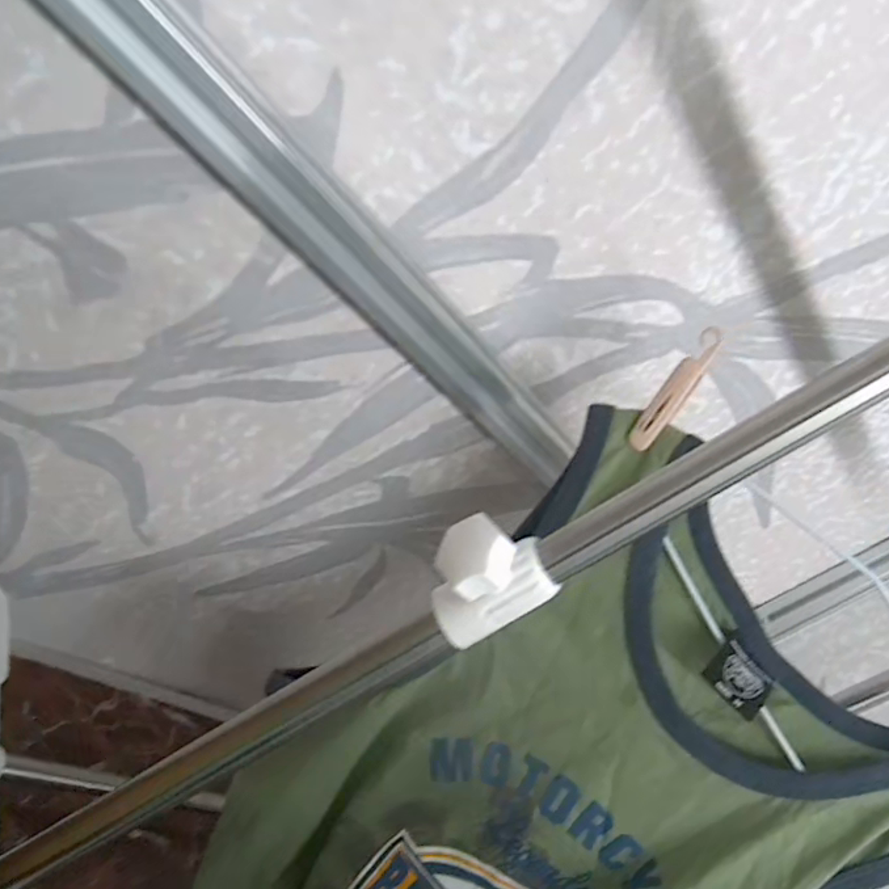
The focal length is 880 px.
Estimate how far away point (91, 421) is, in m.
0.524
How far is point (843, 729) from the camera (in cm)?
53.8
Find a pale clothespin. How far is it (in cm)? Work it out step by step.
Location: (690, 371)
Opposite edges: (632, 449), (720, 332)
Apparent size = sqrt((720 - 632)^2 + (449 - 332)^2) = 146 px
True size: about 8.0 cm
Distance from the camera = focal length * true size / apparent size = 880 * 8.0 / 146 = 48.2 cm
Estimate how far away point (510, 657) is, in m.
0.559
